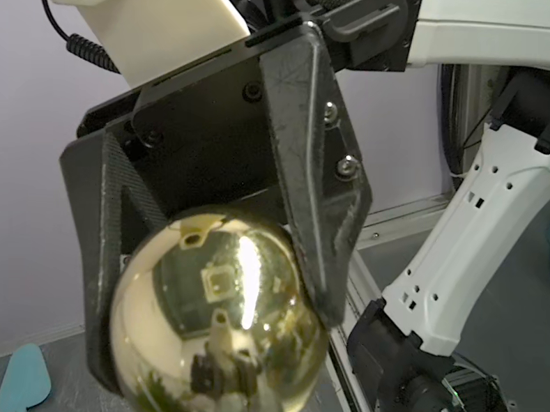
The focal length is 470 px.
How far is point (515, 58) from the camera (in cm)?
31.0
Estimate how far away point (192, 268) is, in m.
0.106
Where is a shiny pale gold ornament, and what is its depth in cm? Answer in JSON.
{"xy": [215, 322], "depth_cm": 9.9}
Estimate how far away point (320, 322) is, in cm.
11.0
